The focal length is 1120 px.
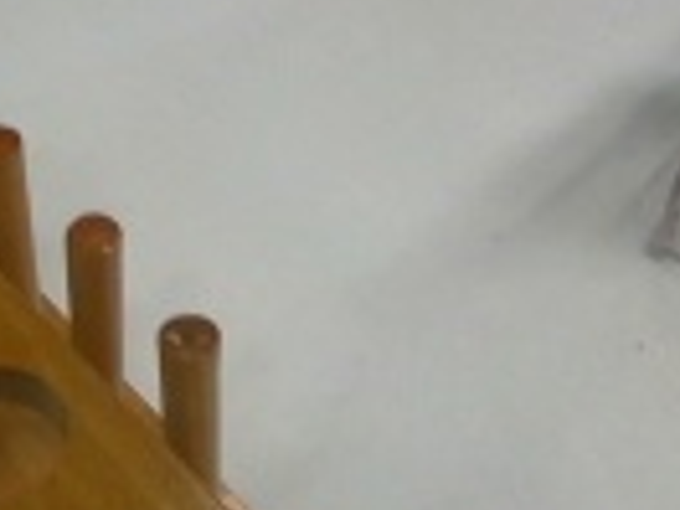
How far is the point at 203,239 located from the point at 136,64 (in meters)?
0.079

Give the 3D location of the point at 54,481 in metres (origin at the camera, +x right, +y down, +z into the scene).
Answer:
(-0.038, 0.030, 0.151)

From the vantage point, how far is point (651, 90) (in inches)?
13.99

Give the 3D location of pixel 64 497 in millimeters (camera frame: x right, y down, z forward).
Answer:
(-36, 31, 150)

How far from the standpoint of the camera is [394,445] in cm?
26.0

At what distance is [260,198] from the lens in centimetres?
31.0

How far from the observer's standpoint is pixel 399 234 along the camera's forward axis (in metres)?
0.305

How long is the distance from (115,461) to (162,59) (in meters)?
0.215

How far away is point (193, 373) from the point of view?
0.183 metres

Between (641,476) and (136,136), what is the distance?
164mm

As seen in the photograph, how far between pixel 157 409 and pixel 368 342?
5.4 centimetres

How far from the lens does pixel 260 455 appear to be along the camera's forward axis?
0.837ft

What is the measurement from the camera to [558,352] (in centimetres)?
28.1

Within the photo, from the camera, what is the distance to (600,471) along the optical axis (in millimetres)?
260

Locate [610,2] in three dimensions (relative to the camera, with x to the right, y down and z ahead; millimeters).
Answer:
(94, -89, 389)

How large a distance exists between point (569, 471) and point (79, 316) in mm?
117

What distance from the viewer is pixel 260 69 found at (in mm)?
349

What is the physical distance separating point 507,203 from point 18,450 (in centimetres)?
18.7
